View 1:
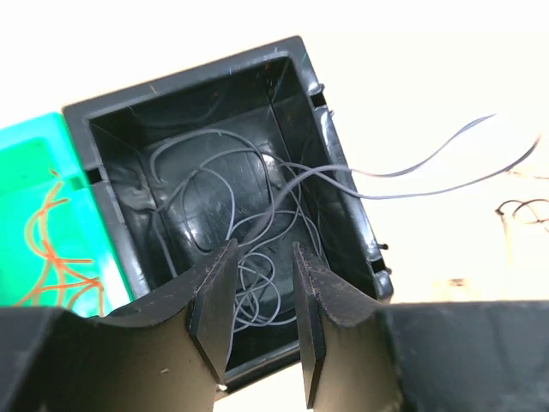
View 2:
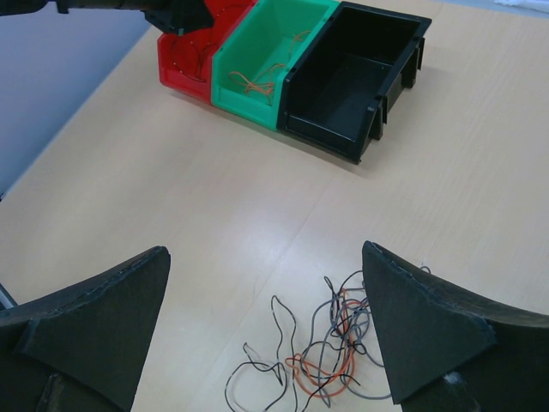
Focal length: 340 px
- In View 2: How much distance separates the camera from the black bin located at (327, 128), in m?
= 0.393
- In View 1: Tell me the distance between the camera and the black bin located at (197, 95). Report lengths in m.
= 0.172
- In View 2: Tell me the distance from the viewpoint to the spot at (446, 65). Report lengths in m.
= 0.443
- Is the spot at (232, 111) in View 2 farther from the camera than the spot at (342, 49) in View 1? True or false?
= True
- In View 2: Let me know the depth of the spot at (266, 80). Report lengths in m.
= 0.512
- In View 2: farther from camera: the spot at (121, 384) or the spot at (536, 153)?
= spot at (536, 153)
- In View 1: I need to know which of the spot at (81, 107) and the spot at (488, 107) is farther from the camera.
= spot at (488, 107)
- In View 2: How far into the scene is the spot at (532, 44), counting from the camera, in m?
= 0.420
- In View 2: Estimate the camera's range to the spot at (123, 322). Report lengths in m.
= 0.104
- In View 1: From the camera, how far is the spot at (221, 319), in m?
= 0.113
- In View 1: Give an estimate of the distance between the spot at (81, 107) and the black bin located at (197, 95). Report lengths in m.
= 0.054
